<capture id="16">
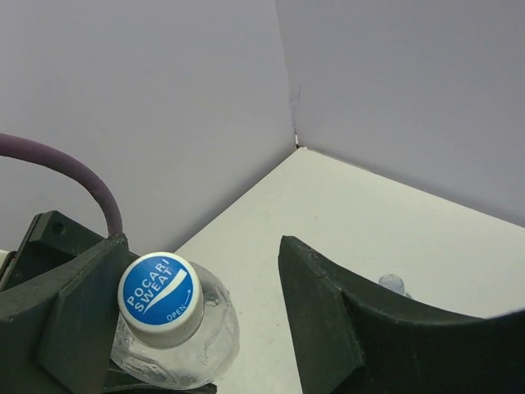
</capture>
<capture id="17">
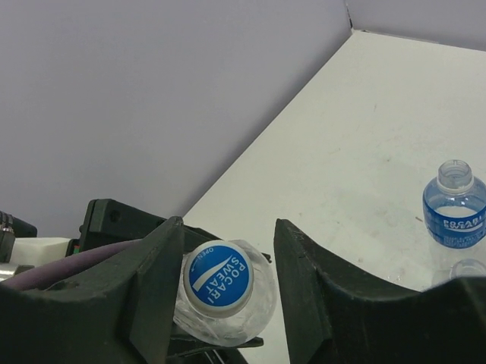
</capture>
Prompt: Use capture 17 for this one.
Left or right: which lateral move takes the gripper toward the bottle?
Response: right

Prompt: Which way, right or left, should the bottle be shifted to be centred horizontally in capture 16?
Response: right

